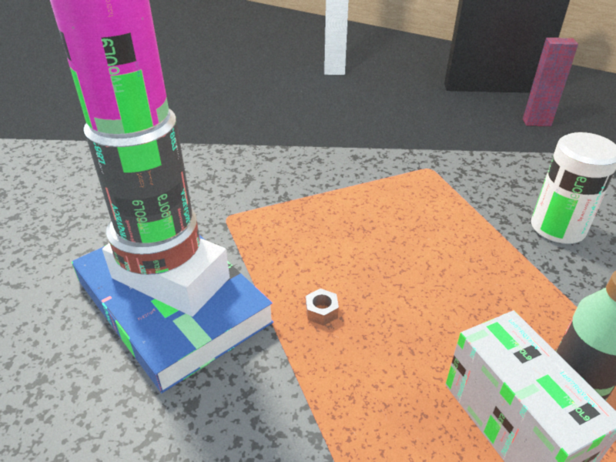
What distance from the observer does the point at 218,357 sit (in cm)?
52.4

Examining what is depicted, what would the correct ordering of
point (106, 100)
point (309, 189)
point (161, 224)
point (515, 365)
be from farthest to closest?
point (309, 189) → point (161, 224) → point (515, 365) → point (106, 100)

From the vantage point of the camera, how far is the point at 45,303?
22.82 inches

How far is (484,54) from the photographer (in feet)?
8.047

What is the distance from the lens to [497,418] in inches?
17.14

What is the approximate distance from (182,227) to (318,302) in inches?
6.64

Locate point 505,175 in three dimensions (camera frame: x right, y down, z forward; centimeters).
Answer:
(28.5, -8.0, 77.1)

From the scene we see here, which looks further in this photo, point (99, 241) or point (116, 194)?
point (99, 241)

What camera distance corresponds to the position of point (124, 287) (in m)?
0.555

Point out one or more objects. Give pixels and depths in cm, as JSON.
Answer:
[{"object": "can", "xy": [143, 182], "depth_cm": 44.3}, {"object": "nut", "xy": [322, 313], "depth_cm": 54.5}]

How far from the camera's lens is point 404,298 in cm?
58.5

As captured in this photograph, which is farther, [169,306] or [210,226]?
[210,226]

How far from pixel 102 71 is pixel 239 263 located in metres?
0.297

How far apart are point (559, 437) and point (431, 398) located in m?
0.129

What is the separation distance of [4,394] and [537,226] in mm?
611

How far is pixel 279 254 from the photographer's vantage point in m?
0.639

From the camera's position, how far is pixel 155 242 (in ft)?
1.599

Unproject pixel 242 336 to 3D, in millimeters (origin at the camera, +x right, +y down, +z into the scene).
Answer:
(-65, 106, 538)
